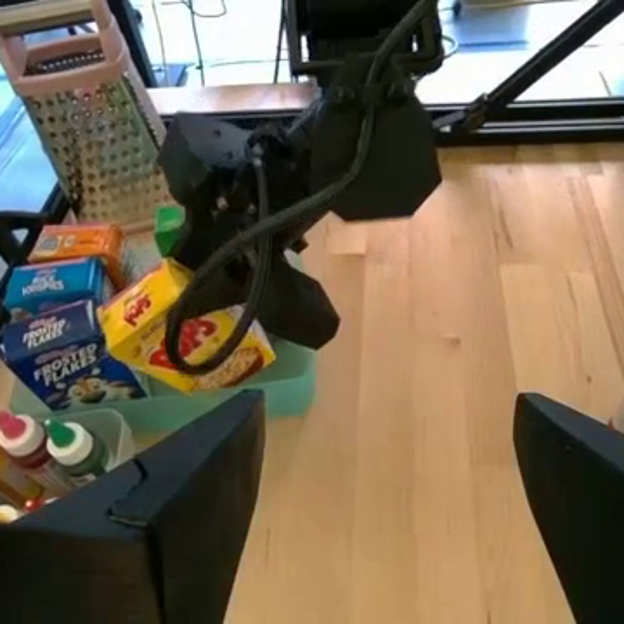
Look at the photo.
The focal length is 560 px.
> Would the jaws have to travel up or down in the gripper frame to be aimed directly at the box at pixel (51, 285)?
down
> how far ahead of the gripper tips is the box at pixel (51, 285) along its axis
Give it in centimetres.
33.5 cm
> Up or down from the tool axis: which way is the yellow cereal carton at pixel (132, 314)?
down
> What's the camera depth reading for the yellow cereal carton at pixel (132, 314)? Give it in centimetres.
37.6 cm
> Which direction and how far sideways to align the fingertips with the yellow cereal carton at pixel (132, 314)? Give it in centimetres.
left 14.8 cm
